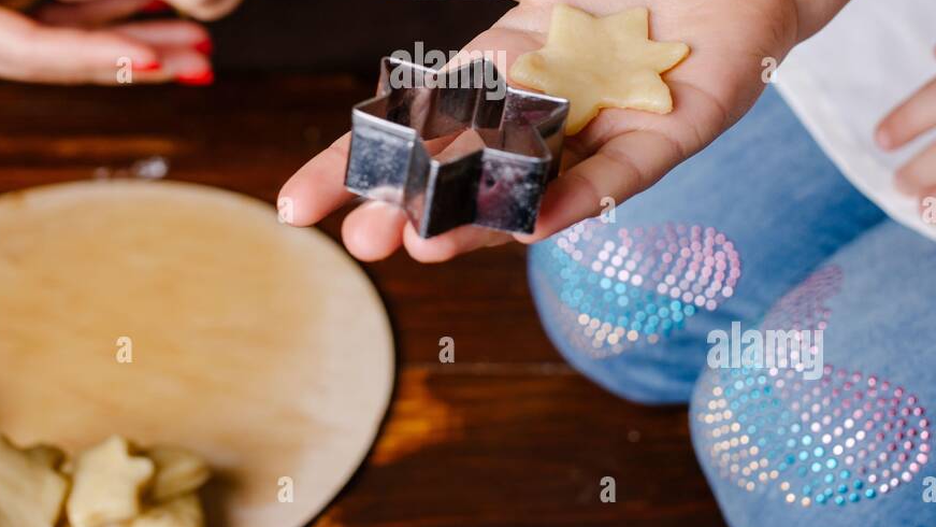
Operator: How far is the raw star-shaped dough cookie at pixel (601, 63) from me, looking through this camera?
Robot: ~52.0cm.
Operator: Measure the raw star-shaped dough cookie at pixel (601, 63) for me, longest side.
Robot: ~5.0cm.
